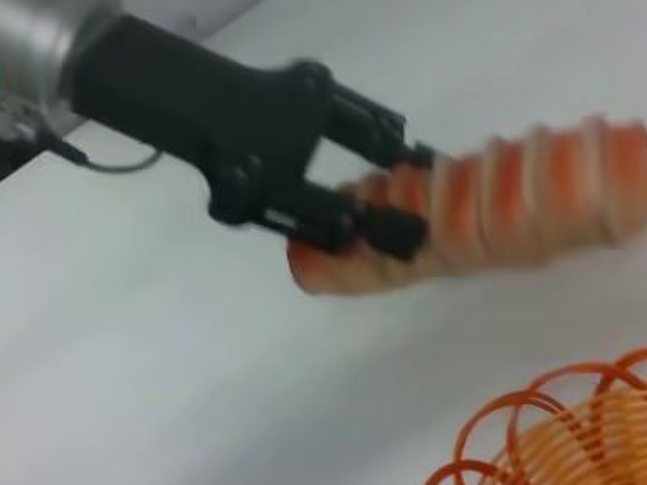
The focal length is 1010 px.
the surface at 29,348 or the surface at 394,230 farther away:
The surface at 29,348.
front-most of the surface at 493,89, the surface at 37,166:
The surface at 493,89.
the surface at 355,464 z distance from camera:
16 inches.
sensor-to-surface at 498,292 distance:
18 inches.
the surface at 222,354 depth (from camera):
20 inches.
